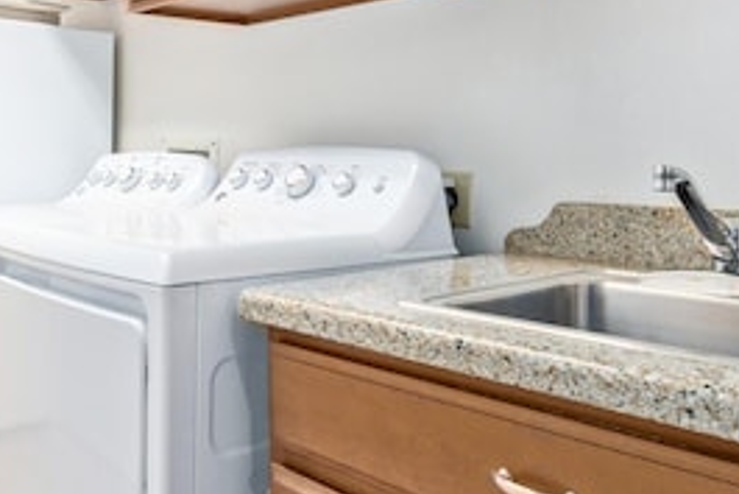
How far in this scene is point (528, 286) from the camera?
1233 millimetres

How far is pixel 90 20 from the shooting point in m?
2.68

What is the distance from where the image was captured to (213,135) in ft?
7.24

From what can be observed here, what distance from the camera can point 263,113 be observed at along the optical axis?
2.05 m

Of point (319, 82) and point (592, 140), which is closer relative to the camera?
point (592, 140)

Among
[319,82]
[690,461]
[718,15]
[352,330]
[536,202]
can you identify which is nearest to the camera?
[690,461]

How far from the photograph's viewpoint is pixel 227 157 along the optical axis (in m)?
2.16

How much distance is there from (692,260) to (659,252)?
0.05m

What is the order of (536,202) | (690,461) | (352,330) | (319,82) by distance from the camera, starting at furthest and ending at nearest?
(319,82), (536,202), (352,330), (690,461)

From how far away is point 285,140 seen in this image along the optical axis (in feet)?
6.53

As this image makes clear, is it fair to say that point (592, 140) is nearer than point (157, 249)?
No

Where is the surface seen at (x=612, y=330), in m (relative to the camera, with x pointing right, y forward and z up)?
(0.35, 1.32, -0.12)

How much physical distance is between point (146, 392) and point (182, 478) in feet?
0.43

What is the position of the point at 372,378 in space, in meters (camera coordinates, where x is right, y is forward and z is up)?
(0.00, 1.00, -0.15)

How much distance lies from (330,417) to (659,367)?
431 millimetres

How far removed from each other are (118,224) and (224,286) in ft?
1.44

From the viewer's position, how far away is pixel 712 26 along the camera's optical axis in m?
1.31

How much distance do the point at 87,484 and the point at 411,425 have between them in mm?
588

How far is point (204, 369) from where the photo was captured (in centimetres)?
118

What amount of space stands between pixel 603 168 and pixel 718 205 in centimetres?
18

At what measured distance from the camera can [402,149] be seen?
5.63 ft

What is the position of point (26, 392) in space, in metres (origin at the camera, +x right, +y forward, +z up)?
(-0.60, 1.40, -0.25)

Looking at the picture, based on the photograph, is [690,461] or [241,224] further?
[241,224]
